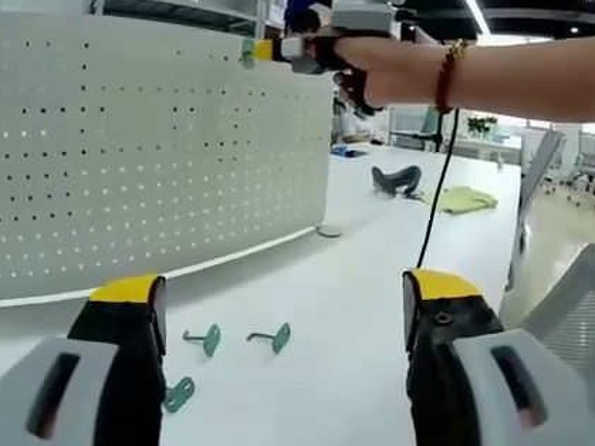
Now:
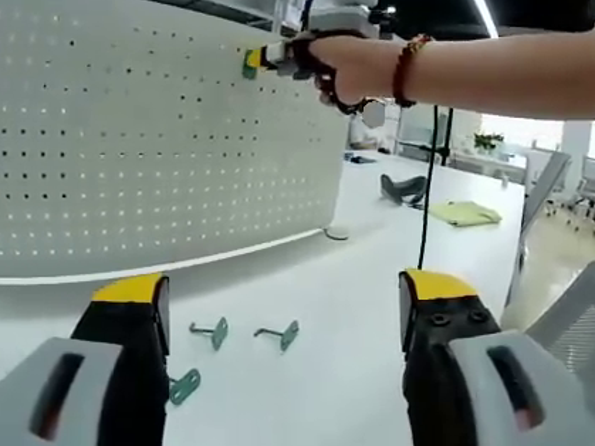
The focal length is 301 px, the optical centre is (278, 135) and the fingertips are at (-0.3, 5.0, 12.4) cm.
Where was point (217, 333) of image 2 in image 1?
[210, 339]
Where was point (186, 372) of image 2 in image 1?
[180, 380]
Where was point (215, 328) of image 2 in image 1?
[206, 335]
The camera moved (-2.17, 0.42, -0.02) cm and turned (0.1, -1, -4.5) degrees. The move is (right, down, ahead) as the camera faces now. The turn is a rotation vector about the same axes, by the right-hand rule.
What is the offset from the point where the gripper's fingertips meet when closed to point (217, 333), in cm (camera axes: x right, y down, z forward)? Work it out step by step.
In image 1: (210, 339)
Lens distortion: too large to triangulate
Depth by eye: about 26.7 cm
Right of the camera: about -6.5 cm
Down from the camera: about 21.1 cm
From the fingertips = (right, down, depth) - fingertips = (-6.5, 21.1, 26.7) - (-0.3, 5.0, 12.4) = (-6.2, 16.1, 14.3) cm
If I closed now, would that point be between the fingertips? no
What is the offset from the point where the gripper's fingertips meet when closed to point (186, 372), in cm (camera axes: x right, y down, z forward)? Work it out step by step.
In image 1: (180, 380)
Lens distortion: too large to triangulate
Depth by eye: about 19.8 cm
Right of the camera: about -8.2 cm
Down from the camera: about 21.3 cm
From the fingertips = (right, down, depth) - fingertips = (-8.2, 21.3, 19.8) - (-0.3, 5.0, 12.4) = (-7.9, 16.3, 7.4) cm
If I closed now, would that point be between the fingertips? no
